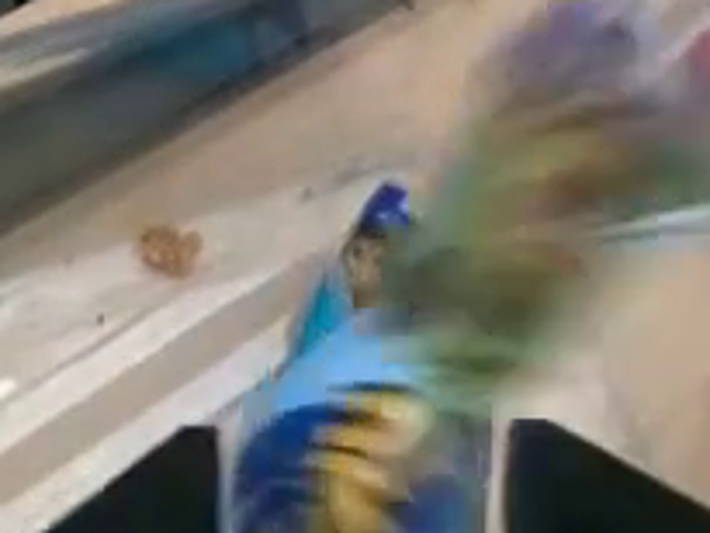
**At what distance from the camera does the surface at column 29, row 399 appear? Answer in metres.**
0.190

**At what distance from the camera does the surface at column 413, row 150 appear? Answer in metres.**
0.224

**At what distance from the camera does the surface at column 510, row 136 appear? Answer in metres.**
0.230

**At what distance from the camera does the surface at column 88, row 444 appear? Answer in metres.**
0.190

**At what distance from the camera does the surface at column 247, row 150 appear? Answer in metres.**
0.215

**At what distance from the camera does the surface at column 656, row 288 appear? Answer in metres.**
0.229

